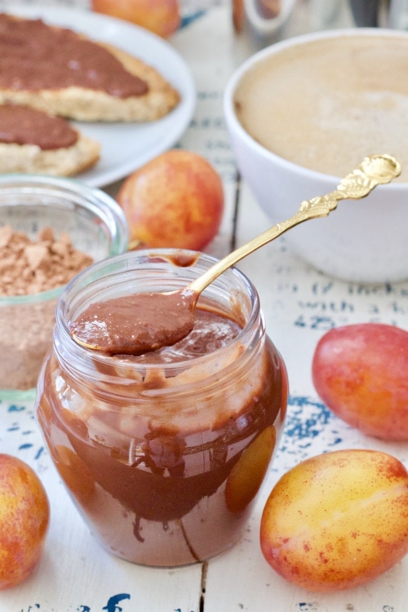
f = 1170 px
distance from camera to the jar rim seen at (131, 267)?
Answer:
About 34.3 centimetres.
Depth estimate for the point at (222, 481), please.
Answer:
Estimated at 31.6 centimetres.
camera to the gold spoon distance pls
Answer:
32.3 centimetres.
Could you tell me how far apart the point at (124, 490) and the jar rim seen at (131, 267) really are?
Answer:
My estimate is 6.7 centimetres.
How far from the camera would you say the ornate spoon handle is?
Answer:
Roughly 34.7 centimetres.
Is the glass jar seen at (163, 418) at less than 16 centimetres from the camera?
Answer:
No
